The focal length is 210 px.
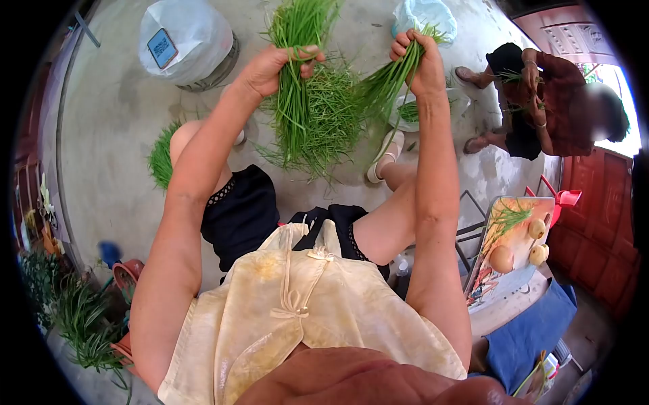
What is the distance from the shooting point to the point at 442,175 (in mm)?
306

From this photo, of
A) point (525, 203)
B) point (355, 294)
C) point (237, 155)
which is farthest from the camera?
point (237, 155)

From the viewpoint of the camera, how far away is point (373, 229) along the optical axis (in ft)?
1.551

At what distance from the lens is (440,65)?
0.230 meters

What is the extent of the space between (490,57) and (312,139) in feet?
2.896

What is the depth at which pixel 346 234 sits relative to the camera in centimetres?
50.0

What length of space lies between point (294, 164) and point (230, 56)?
52.2 centimetres

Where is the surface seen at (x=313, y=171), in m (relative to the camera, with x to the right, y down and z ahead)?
(-0.059, -0.106, 0.826)

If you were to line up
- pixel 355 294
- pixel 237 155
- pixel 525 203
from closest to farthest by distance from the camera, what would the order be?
1. pixel 355 294
2. pixel 525 203
3. pixel 237 155

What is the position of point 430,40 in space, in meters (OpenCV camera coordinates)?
(0.153, -0.235, 0.213)

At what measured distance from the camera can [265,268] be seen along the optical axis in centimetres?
27.6

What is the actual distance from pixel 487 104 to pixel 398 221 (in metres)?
1.037

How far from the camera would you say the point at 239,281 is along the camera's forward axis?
210 mm

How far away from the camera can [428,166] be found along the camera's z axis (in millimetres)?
321

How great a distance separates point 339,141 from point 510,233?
2.285 feet

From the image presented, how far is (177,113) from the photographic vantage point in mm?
656

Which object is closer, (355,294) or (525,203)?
(355,294)

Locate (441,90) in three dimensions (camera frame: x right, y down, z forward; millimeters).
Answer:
(176, -167, 254)

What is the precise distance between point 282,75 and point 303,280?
0.297 m

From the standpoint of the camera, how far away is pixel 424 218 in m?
0.346

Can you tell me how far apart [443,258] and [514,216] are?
1.290 ft
